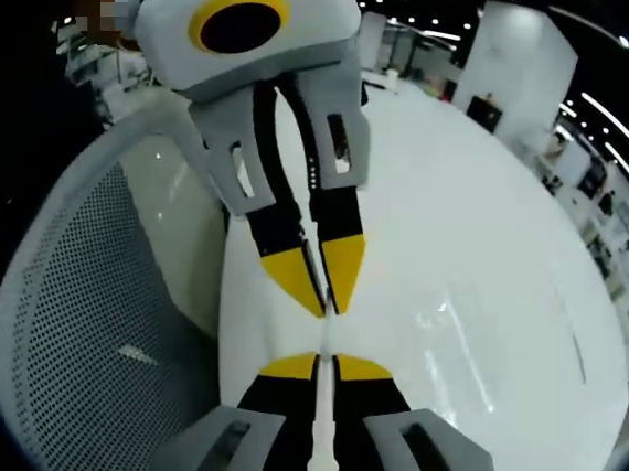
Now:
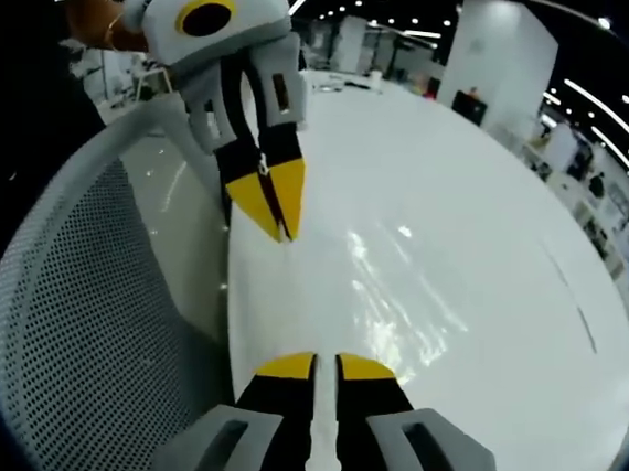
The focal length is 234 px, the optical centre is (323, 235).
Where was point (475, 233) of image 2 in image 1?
[476, 254]
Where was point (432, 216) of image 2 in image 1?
[434, 234]
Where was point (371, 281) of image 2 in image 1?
[364, 302]
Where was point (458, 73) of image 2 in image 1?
[475, 78]
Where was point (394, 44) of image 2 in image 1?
[413, 43]
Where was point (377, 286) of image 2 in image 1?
[370, 307]
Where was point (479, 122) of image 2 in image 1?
[493, 129]
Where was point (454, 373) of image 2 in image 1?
[435, 398]
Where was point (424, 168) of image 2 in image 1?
[432, 180]
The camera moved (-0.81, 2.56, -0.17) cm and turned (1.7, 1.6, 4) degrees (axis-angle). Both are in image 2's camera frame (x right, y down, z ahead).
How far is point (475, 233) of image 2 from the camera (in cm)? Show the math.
Same point in image 1: (476, 254)
Lens distortion: too large to triangulate
Depth by eye ≈ 31.2 cm
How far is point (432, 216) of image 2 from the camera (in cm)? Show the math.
Same point in image 1: (434, 234)
Lens distortion: too large to triangulate
Depth by eye ≈ 31.9 cm
